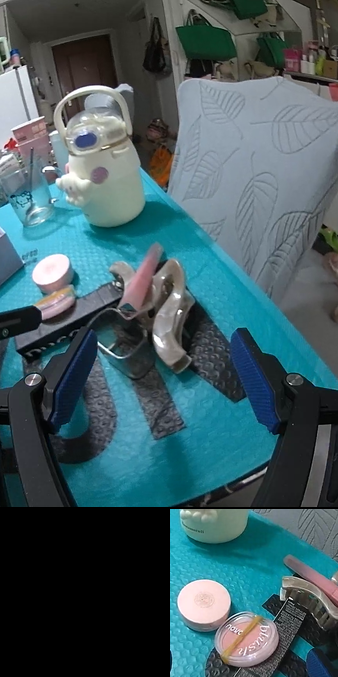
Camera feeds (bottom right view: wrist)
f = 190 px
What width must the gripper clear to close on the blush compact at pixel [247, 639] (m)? 0.05m.
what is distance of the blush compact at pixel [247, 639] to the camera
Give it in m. 0.15m.
